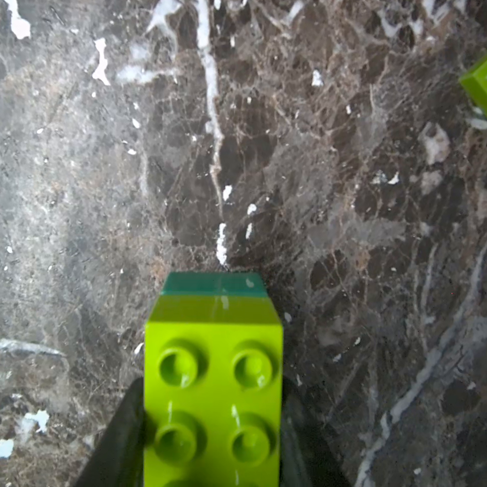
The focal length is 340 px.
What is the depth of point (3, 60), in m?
0.149
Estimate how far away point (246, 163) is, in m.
0.151
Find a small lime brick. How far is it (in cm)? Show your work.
Pixel: (214, 335)
Opposite edges: (144, 382), (281, 382)
Size in pixels = 281 - 144 = 137 px
Actual size ≈ 3.2 cm
Distance from the camera = focal length · actual size / size in pixels = 340 · 3.2 / 137 = 7.9 cm
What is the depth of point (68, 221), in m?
0.155
